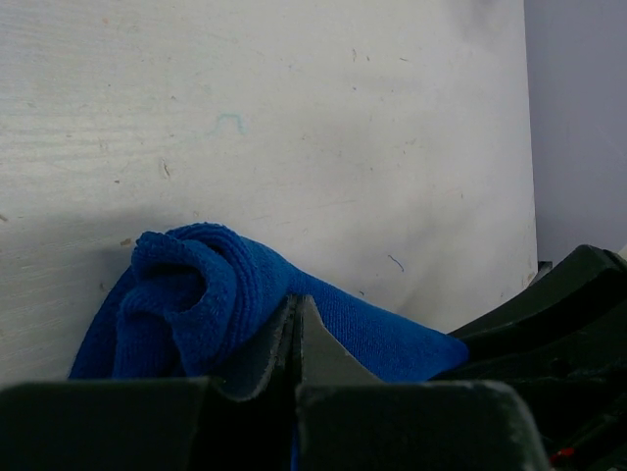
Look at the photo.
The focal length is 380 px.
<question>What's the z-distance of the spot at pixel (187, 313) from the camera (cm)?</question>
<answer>around 10.5 cm</answer>
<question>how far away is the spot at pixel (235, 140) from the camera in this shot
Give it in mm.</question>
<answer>around 159 mm</answer>
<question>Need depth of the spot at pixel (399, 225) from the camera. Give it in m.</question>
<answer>around 0.263 m</answer>
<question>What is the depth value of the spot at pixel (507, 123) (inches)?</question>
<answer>around 18.7 in</answer>
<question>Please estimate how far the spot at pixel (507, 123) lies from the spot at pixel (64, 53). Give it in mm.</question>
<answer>around 488 mm</answer>
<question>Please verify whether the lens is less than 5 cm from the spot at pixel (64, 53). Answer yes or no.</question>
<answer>no</answer>
